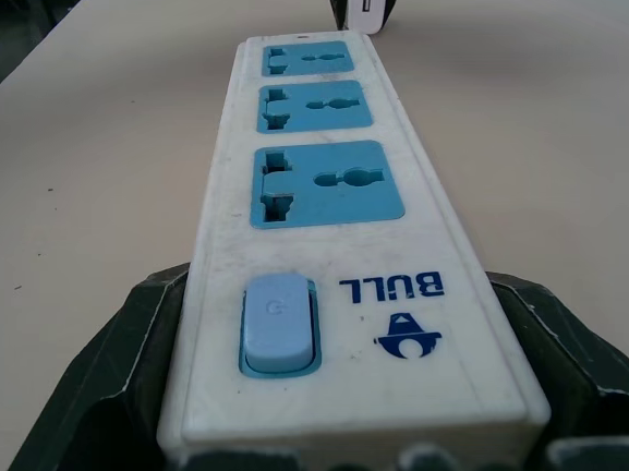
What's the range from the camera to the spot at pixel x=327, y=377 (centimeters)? 6.5 centimeters
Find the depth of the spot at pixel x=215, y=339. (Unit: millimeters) 69 millimeters
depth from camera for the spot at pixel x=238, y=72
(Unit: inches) 6.1 inches
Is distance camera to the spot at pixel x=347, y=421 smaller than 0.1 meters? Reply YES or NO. YES
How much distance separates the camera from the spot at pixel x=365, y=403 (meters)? 0.062 meters
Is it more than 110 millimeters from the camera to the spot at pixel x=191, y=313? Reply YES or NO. NO
